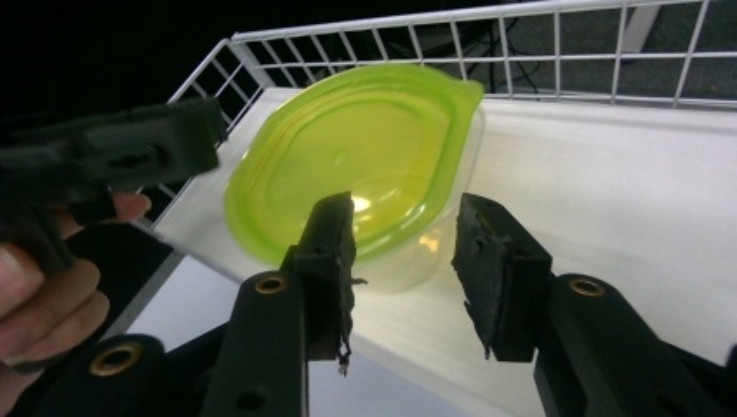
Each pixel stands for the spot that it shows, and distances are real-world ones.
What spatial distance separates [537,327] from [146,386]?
0.068 metres

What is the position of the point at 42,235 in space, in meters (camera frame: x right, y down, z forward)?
(-0.124, 0.010, 0.143)

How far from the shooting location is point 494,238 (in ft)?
0.263

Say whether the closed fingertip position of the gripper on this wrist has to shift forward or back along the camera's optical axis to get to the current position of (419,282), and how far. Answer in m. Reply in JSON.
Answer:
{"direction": "forward", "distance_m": 0.062}

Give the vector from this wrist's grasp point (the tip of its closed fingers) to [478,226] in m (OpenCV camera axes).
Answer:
(0.017, -0.002, -0.023)

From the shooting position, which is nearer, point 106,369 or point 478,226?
point 106,369

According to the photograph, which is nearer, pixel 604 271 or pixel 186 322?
pixel 604 271

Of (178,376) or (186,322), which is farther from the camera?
(186,322)

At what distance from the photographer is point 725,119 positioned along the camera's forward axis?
16.3 centimetres

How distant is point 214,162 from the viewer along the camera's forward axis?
0.154 meters

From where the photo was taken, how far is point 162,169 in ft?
0.468

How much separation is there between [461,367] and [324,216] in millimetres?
94

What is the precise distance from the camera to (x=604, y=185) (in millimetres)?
169

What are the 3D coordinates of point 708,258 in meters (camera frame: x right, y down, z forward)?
(0.125, 0.018, 0.138)

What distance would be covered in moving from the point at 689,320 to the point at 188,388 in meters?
0.157

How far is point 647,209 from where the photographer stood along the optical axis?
156 millimetres

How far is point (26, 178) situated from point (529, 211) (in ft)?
0.648

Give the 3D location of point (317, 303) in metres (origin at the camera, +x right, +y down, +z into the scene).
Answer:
(-0.010, 0.020, 0.078)

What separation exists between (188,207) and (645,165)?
28.1 centimetres

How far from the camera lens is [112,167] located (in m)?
0.137

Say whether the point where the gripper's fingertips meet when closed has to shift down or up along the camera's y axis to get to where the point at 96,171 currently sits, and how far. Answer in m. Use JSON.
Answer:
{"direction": "up", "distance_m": 0.020}

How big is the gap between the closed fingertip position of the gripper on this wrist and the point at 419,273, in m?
0.071

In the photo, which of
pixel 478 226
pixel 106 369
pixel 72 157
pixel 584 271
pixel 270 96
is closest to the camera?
pixel 106 369

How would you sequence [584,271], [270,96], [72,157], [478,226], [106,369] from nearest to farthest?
[106,369] < [478,226] < [72,157] < [584,271] < [270,96]

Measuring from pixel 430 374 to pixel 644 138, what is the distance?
0.474 feet

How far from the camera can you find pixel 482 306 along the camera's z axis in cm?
8.7

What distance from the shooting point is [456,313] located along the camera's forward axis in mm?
160
